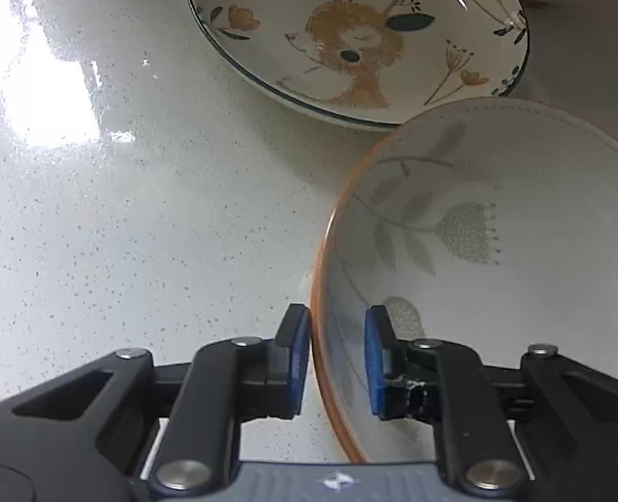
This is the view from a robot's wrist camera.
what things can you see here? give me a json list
["plate with an orange-brown rim and grey plant pattern", "plate with a dark rim and a painted animal", "speckled white countertop", "black gripper with blue finger pads"]
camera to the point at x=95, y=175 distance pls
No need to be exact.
22 cm.
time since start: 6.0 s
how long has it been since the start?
it's been 6.0 seconds since the start.
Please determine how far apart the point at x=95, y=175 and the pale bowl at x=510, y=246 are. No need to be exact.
18 cm.
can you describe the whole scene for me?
a black two-fingered gripper is reaching over a speckled, pale countertop with its fingers on either side of a dish's rim. that dish has an orange-brown edge and a muted plant pattern, and behind it is another dish with a painted animal and flowers. bright light is reflecting off the counter at the upper left.
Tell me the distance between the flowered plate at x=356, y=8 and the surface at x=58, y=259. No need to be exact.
20 cm.
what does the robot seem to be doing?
it looks like it's about to grip a dish by its rim.
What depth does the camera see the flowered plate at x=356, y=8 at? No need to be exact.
27 cm.
